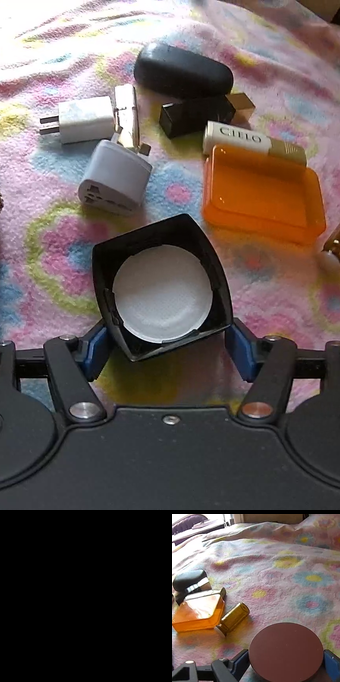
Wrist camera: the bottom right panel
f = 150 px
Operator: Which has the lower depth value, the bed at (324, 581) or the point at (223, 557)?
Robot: bed at (324, 581)
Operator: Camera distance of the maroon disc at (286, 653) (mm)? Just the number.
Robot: 120
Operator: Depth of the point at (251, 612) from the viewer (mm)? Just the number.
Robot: 226
